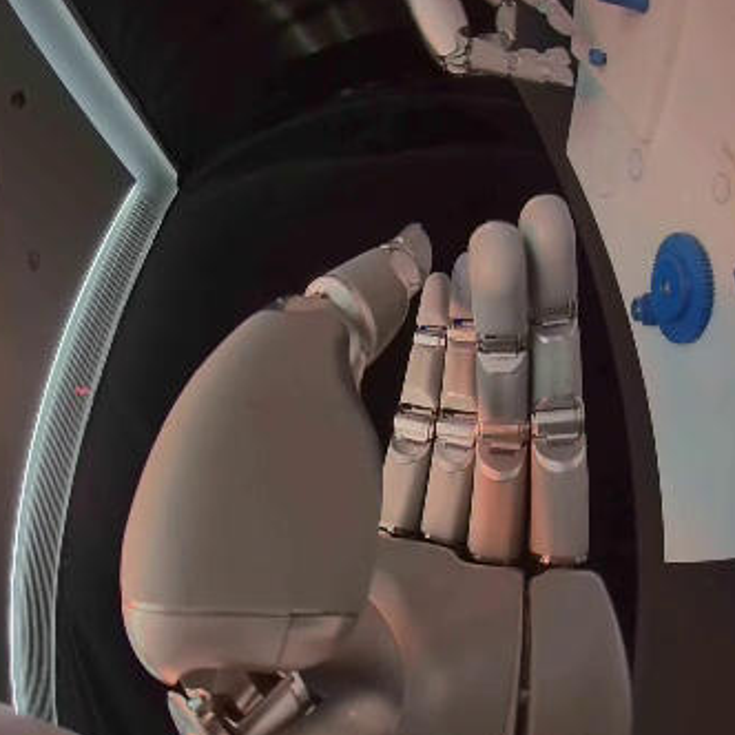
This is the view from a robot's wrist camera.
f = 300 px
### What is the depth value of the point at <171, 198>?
1193 mm.

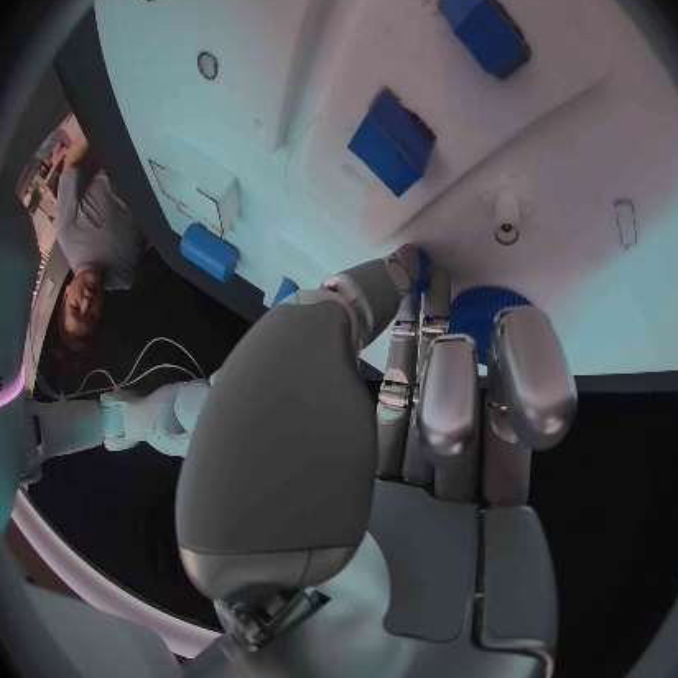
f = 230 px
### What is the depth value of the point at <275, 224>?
157 mm.

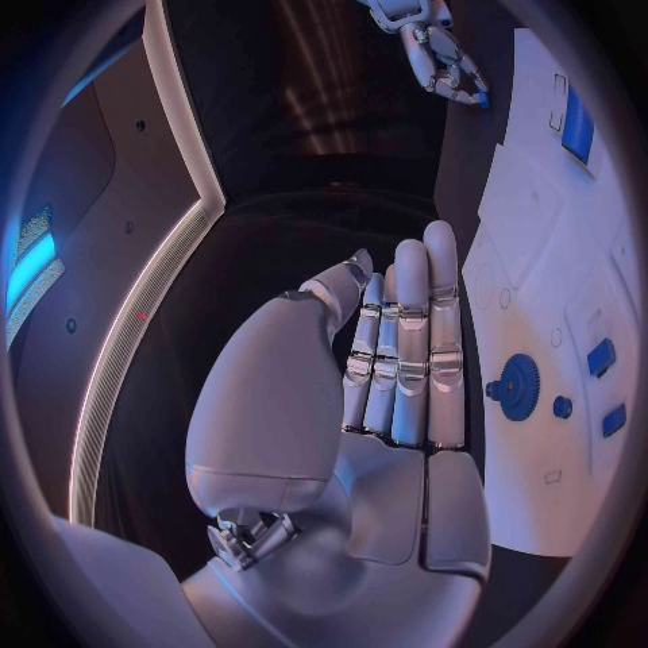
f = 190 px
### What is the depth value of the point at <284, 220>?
925 mm.

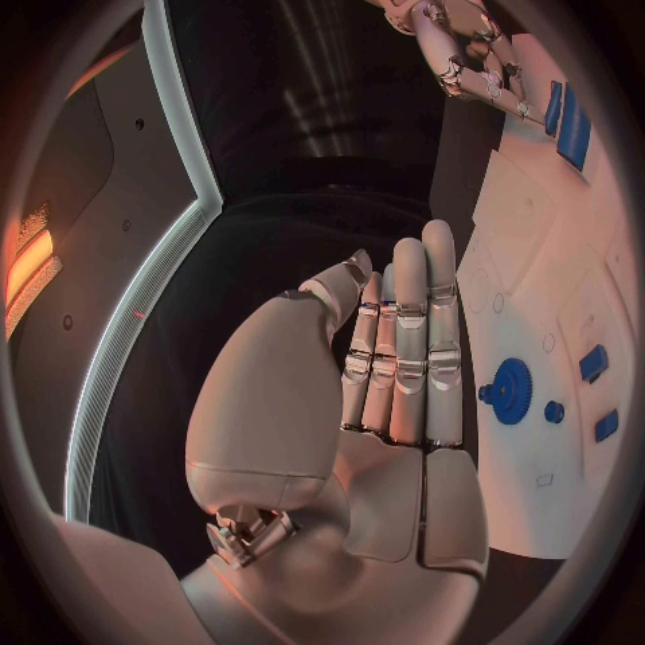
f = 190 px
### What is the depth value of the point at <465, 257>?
288 mm.

